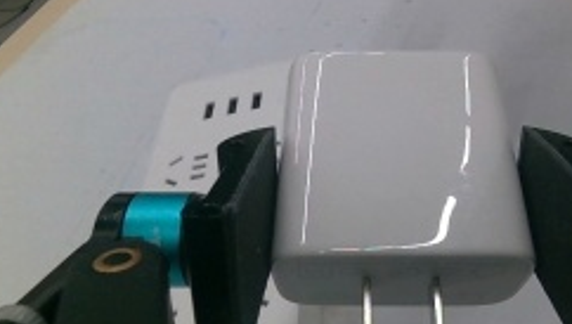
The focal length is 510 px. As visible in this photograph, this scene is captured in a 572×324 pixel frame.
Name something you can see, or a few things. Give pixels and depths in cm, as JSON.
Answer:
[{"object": "white charger", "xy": [395, 183], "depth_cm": 8.3}]

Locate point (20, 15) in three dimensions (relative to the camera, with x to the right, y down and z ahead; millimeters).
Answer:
(-1070, -598, 2238)

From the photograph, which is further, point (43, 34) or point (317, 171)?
point (43, 34)

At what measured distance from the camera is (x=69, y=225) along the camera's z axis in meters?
0.317

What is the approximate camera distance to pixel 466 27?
30.9 centimetres

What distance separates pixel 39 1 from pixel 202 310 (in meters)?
2.512

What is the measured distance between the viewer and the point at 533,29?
11.38 inches

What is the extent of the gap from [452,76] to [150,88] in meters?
0.313

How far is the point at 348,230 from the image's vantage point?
0.079 metres

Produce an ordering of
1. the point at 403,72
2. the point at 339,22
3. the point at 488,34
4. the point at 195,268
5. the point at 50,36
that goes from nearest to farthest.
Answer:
the point at 195,268 → the point at 403,72 → the point at 488,34 → the point at 339,22 → the point at 50,36

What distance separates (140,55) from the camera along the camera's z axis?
0.415 meters

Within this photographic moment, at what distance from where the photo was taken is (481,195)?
8.1 cm

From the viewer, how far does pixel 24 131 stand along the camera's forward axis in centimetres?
39.8

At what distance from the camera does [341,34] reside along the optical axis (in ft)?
1.139

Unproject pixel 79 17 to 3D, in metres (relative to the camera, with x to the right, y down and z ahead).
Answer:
(-0.186, -0.131, 0.494)

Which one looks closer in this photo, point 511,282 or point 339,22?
point 511,282

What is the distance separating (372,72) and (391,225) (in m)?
0.034

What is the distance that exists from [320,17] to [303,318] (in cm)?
23.5
